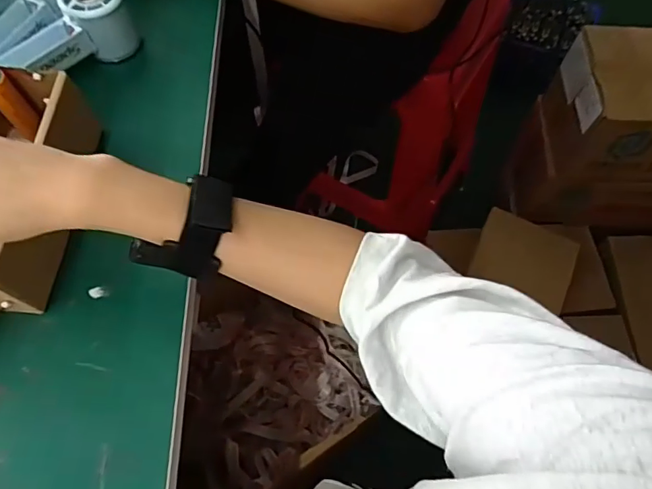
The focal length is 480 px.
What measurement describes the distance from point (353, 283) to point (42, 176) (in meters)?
0.18

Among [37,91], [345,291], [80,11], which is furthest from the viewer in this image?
[80,11]

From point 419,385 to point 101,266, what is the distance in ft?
0.93

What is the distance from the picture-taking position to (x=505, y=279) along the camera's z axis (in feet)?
3.04

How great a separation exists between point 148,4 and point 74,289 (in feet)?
1.12

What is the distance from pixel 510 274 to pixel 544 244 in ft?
0.34

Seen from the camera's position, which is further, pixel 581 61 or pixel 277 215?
pixel 581 61

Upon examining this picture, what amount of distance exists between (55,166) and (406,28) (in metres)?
0.42

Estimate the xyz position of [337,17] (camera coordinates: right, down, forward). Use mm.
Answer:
(15, -256, 551)

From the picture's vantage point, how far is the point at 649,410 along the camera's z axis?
14.9 cm

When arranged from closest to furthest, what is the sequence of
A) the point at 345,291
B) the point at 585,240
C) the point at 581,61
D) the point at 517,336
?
the point at 517,336 → the point at 345,291 → the point at 581,61 → the point at 585,240

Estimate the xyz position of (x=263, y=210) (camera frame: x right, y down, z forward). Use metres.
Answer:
(-0.039, -0.021, 0.302)

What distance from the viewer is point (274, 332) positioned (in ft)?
3.10

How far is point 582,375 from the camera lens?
17.6cm

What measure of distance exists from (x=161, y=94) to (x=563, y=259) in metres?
0.81

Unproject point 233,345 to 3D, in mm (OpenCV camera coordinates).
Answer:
(-177, 196, 923)

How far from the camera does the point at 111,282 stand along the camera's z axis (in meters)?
0.40

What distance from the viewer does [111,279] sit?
1.305 feet

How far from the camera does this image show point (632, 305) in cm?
107.2

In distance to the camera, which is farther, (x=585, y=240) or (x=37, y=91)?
(x=585, y=240)

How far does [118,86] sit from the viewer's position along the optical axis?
0.51m

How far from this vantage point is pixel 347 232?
1.039ft

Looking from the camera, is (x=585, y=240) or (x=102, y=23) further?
(x=585, y=240)
